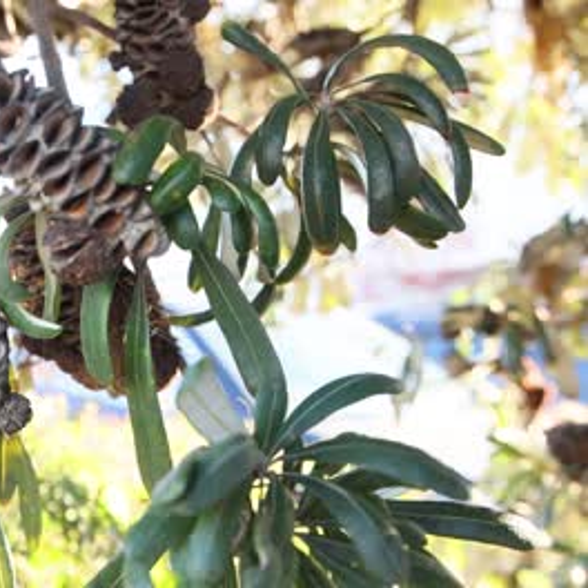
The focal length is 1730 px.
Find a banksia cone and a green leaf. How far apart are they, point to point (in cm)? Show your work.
Banksia cone: pixel (45, 161), depth: about 74.1 cm
Green leaf: pixel (143, 393), depth: about 77.6 cm
Offset across the image: about 11.0 cm
Depth offset = 77.6 - 74.1 = 3.5 cm
Straight-line distance = sqrt(offset across the image^2 + depth offset^2) = sqrt(11.0^2 + 3.5^2) = 11.5 cm
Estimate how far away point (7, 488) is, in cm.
94.6
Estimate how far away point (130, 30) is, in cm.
94.3
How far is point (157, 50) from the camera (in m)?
0.94
